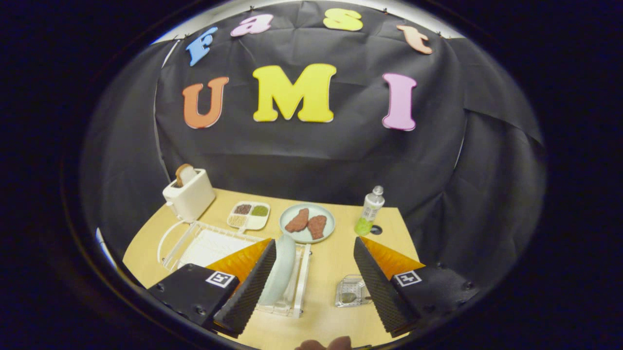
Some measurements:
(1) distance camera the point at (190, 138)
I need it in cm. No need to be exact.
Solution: 64 centimeters
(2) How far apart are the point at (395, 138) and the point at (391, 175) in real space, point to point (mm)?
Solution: 214 millimeters
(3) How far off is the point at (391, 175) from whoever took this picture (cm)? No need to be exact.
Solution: 71 centimeters
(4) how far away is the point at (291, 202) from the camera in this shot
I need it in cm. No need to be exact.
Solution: 68 centimeters
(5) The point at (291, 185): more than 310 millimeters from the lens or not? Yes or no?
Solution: Yes
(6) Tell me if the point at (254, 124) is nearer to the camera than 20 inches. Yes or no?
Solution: No
